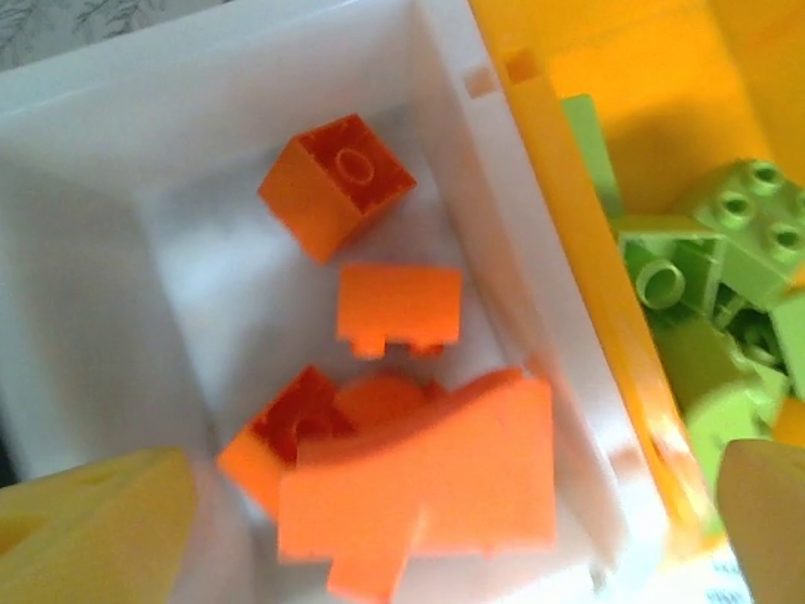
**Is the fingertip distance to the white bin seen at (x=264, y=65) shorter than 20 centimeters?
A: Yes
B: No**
A

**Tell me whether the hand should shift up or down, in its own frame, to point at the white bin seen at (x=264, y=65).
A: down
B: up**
B

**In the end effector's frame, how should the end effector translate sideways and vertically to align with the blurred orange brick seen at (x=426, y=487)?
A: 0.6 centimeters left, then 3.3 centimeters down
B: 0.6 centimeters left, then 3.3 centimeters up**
A

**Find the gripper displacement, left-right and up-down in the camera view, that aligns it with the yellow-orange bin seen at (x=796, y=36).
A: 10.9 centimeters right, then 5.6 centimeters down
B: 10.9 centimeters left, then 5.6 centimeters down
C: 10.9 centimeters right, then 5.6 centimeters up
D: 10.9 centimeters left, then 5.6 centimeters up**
C

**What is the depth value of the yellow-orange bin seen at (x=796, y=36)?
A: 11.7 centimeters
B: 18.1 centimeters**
B

